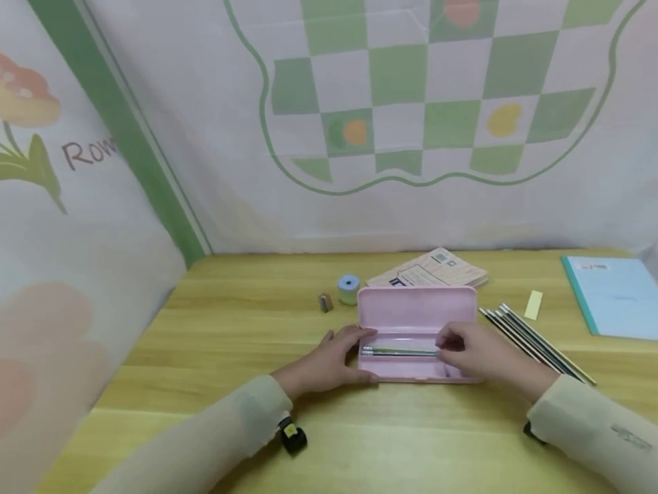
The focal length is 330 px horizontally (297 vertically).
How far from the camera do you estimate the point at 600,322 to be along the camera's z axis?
0.54 m

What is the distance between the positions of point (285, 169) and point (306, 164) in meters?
0.04

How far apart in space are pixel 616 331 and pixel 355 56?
25.62 inches

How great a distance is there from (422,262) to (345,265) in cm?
18.1

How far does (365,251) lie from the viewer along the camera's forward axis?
0.81 metres

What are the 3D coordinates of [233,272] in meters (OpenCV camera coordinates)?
(-0.224, 0.068, 0.792)

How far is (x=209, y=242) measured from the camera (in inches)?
33.25

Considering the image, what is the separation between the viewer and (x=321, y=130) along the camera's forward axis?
55.7 cm

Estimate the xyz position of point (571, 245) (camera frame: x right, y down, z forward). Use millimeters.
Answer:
(526, -3, 675)

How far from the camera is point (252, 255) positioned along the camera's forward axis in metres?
0.84

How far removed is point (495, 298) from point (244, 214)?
0.54 m

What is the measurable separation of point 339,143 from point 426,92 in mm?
166

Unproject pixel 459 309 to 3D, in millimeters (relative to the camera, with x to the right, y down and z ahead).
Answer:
(225, 121, 550)

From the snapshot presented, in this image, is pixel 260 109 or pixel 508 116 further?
pixel 260 109

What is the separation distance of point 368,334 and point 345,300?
0.344 ft

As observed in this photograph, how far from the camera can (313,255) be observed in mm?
828

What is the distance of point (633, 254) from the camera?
0.63 meters

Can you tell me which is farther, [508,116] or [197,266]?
[197,266]

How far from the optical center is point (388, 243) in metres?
0.78

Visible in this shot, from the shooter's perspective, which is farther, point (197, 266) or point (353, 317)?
point (197, 266)

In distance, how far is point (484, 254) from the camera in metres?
0.72
